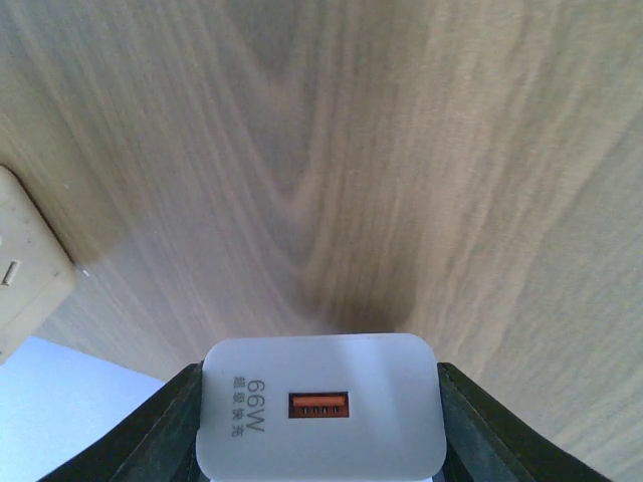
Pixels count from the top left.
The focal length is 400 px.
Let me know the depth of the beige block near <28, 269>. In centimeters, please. 13.1 centimeters.
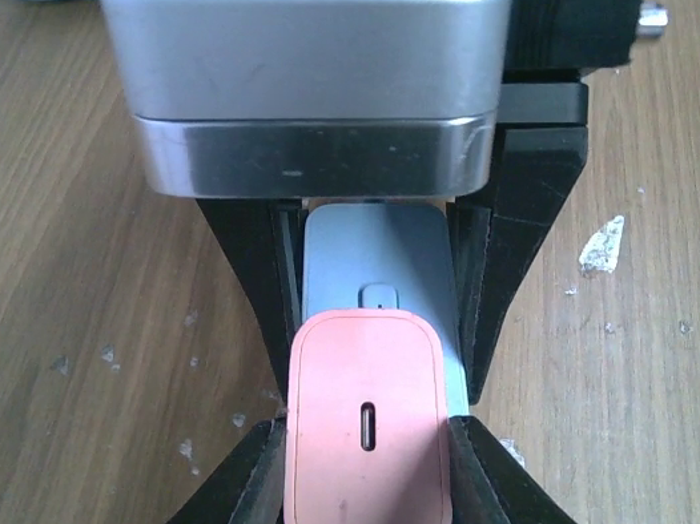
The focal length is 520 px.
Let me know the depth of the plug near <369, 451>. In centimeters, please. 8.6 centimeters.
